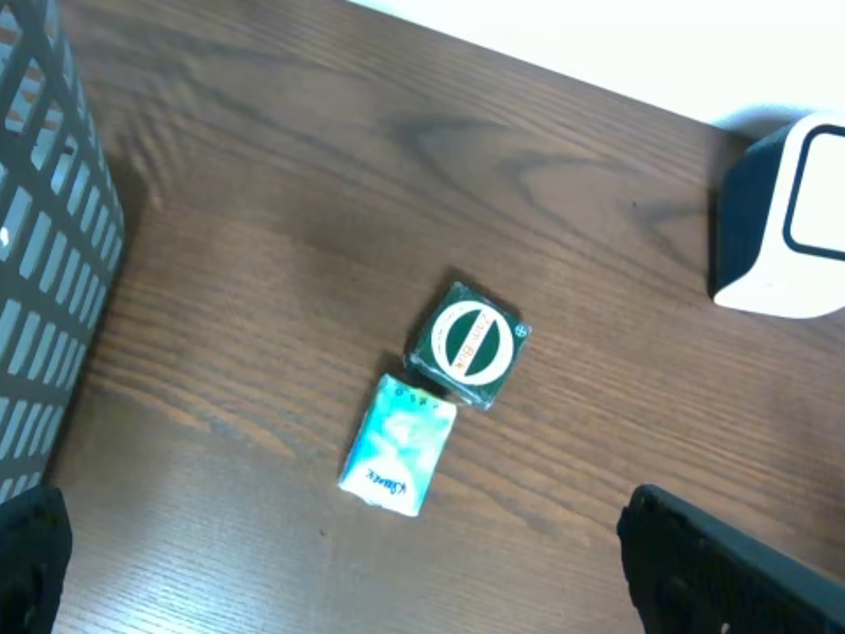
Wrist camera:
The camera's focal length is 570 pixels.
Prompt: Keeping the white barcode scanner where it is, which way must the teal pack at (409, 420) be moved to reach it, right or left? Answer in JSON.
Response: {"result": "right"}

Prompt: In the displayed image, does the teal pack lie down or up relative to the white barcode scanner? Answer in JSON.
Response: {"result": "down"}

